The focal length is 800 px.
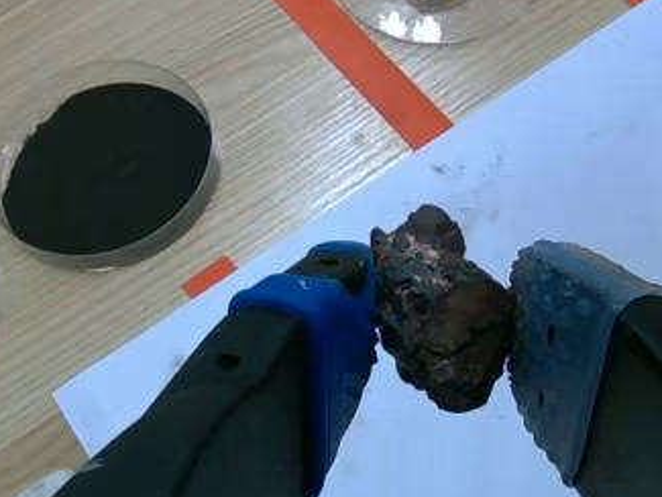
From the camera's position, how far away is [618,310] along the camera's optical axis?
0.097m

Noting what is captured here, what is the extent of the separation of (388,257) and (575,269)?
29 millimetres

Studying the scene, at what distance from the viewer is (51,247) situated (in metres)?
0.303

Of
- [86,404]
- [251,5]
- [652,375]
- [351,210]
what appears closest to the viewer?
[652,375]

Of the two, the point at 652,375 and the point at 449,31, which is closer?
the point at 652,375

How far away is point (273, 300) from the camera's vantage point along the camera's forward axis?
0.107 metres

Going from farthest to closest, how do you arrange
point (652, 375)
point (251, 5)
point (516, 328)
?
point (251, 5) > point (516, 328) > point (652, 375)

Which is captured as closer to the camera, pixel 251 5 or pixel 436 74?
pixel 436 74

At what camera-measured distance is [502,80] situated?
12.77 inches

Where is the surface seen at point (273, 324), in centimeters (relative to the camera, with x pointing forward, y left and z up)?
(10.3, 0.7, -1.0)

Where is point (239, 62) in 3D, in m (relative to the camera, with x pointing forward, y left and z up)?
(0.340, 0.038, 0.077)

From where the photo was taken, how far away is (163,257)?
301mm

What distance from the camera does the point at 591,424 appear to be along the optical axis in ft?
0.351

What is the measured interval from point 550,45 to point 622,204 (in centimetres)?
7.9

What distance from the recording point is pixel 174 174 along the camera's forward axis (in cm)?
31.2

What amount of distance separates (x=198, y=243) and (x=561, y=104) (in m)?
0.151

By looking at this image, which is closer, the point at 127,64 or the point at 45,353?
the point at 45,353

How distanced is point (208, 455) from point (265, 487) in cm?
2.0

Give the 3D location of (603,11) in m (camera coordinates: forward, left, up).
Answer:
(0.336, -0.115, 0.100)

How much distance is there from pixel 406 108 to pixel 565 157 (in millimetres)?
65

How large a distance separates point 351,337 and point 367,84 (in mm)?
227

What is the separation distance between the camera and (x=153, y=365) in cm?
28.0

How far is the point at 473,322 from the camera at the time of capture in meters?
0.118
